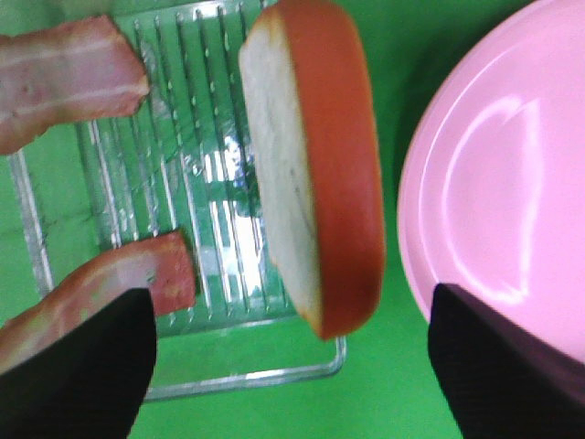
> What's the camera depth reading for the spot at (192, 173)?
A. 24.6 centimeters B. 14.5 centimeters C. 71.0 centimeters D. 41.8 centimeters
A
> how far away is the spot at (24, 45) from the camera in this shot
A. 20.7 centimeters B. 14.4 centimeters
A
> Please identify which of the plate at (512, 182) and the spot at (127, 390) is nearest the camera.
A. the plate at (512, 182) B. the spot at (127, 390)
B
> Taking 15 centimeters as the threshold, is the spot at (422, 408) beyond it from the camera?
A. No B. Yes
B
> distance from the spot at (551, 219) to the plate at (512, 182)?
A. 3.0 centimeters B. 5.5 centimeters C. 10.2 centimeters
A
